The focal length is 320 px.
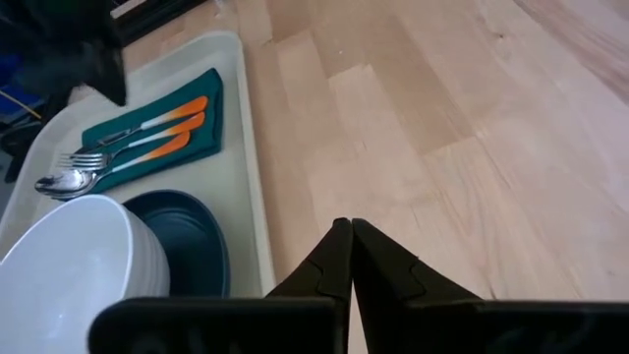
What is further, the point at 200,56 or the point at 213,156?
the point at 200,56

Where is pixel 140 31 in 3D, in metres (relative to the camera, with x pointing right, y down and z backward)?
(-0.314, -0.264, -0.558)

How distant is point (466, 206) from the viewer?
0.223 m

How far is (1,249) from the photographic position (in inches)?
14.44

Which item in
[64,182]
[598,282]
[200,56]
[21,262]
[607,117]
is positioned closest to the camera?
[598,282]

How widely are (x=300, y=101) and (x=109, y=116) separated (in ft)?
0.997

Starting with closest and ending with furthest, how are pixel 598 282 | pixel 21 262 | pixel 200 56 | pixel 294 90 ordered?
pixel 598 282 → pixel 21 262 → pixel 294 90 → pixel 200 56

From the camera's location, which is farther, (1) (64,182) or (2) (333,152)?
(1) (64,182)

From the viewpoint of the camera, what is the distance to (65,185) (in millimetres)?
375

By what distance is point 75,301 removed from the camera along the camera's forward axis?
0.879 feet

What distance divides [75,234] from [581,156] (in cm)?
39.2

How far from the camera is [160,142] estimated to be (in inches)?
14.71

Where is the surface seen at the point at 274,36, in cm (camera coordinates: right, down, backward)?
(-5.5, -18.6, -40.9)

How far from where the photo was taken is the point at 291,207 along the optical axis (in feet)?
0.909

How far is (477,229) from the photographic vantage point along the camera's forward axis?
214mm

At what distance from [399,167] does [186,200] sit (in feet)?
0.615

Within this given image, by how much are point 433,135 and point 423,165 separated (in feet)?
0.096

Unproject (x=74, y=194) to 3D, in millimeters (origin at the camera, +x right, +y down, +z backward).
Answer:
(-291, 16, -377)

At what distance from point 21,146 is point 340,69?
0.524m

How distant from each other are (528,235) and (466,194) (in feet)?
0.151

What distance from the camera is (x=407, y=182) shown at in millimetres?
248

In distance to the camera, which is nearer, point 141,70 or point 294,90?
point 294,90

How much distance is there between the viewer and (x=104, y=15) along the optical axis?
286 mm
